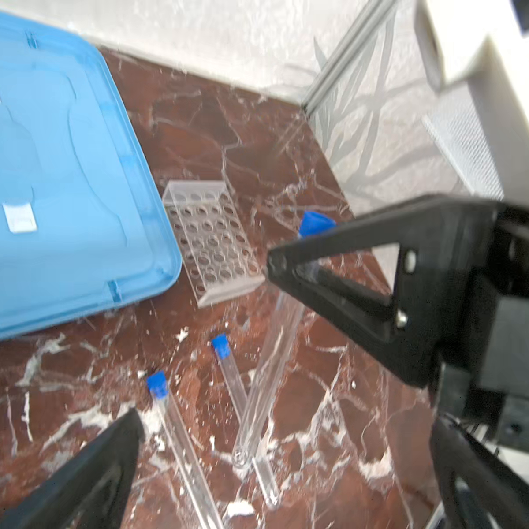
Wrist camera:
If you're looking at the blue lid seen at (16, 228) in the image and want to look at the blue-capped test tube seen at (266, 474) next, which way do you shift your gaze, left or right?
Right
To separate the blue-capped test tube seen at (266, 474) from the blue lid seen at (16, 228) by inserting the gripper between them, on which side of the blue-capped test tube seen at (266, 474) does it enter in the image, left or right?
Left
